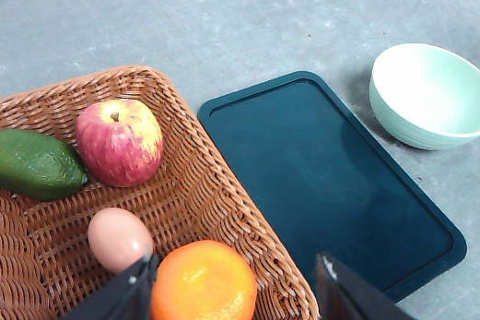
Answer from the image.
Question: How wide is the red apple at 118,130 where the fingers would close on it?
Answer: 6.8 centimetres

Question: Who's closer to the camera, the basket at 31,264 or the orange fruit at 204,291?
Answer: the orange fruit

